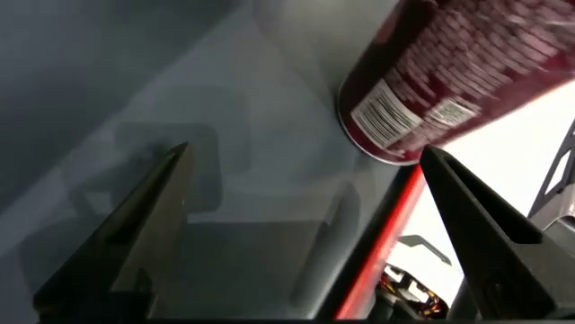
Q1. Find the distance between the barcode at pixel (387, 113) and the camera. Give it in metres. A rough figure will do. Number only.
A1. 0.13

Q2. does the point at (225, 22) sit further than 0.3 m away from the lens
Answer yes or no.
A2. no

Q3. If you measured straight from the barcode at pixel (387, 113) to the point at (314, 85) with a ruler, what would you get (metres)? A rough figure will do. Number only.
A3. 0.05

